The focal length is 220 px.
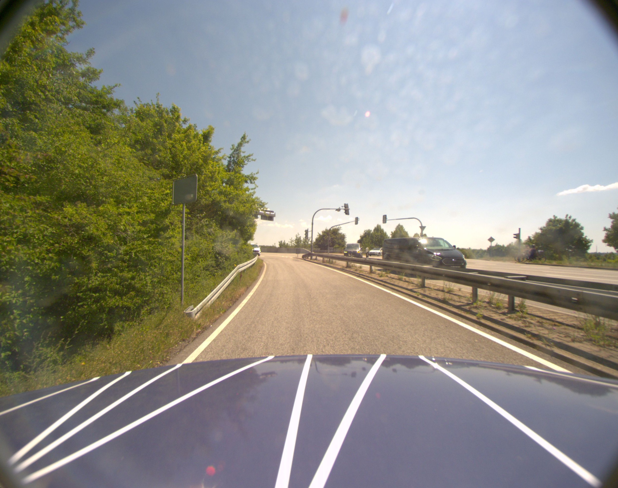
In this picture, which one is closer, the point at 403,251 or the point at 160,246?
the point at 160,246

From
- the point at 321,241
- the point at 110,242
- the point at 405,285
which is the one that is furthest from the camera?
the point at 321,241

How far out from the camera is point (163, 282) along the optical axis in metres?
4.95

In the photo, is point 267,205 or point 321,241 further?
point 321,241

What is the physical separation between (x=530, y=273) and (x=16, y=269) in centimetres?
1845

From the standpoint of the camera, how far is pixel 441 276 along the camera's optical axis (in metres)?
5.66

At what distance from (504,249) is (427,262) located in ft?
270

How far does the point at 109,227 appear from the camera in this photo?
149 inches

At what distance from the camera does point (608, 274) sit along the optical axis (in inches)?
460

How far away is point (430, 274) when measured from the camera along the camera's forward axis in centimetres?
612

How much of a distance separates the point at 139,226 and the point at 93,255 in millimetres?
1693

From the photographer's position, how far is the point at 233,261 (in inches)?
498

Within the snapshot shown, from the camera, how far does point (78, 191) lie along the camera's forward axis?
4.28 m

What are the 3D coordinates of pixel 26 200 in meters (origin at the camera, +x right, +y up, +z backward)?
(-4.58, 0.74, -3.51)

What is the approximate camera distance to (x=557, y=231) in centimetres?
3739

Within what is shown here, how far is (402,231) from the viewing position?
5361cm

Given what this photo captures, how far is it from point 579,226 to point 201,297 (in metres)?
56.8

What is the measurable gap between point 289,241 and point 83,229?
169 ft

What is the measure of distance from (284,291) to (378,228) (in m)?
55.2

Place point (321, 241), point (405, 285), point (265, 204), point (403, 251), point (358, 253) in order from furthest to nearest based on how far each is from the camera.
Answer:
point (321, 241) > point (358, 253) > point (265, 204) > point (403, 251) > point (405, 285)

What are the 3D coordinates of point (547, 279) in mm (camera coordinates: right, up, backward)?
(10939, -1516, -9989)

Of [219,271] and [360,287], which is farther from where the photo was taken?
[219,271]

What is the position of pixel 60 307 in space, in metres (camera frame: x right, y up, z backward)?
(-3.77, -0.92, -3.27)
